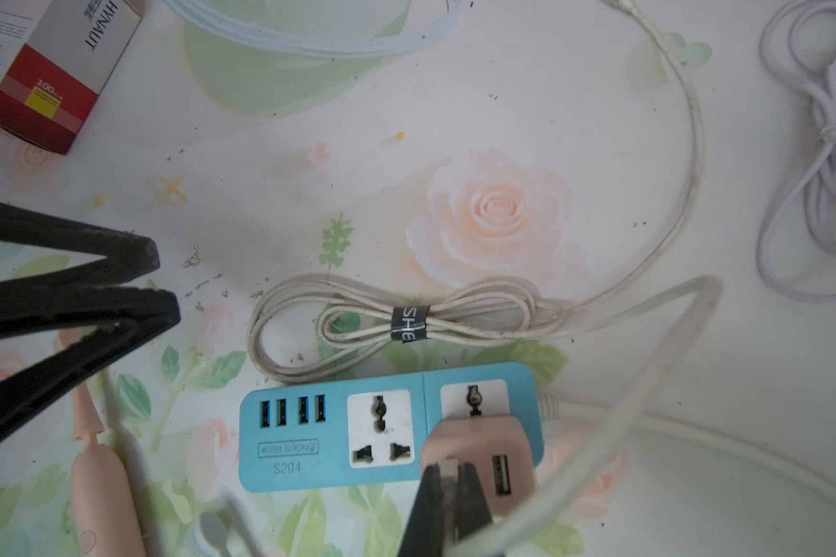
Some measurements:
the pink electric toothbrush @ (x=98, y=492)/the pink USB adapter @ (x=475, y=443) closer to jaws	The pink USB adapter
